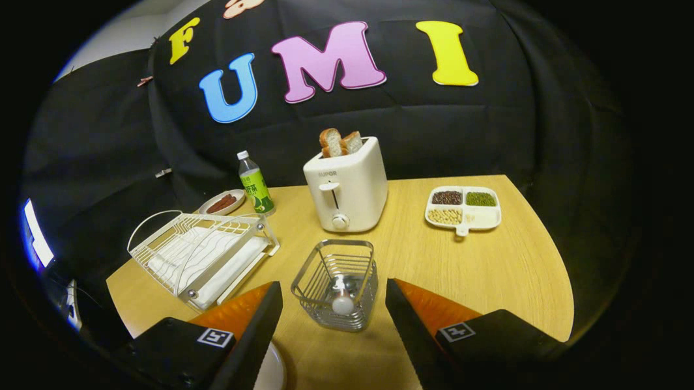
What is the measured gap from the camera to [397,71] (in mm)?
529

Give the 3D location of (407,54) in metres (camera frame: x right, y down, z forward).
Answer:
(0.192, -0.489, 0.490)

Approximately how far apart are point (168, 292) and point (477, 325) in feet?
1.785

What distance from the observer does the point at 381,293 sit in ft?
0.874

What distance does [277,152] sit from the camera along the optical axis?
0.752m

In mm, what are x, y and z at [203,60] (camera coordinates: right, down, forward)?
(-618, -697, 584)

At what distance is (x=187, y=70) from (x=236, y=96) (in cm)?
41.0

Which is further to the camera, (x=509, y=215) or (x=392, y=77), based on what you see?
(x=392, y=77)

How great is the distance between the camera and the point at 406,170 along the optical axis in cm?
68.9

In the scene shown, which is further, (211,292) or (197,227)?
(197,227)

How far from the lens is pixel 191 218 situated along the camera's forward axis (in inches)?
20.55

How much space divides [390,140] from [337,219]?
0.393 m

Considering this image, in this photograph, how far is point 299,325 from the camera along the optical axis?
0.231 m

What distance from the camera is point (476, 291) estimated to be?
0.728 ft

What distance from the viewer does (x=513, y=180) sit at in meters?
0.626

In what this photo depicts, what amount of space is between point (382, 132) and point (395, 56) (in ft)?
0.955

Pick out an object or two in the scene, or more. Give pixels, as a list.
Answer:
- white wire dish rack (202, 255)
- square silver wire basket (335, 283)
- round white plate (267, 376)

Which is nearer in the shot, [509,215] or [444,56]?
[509,215]
